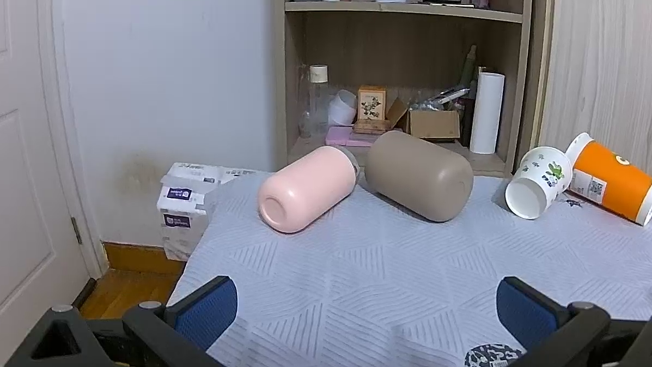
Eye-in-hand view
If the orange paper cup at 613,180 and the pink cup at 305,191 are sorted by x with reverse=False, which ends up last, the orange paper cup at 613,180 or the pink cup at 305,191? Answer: the orange paper cup
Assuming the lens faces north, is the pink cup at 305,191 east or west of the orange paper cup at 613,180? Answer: west
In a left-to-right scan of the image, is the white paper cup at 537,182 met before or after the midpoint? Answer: after
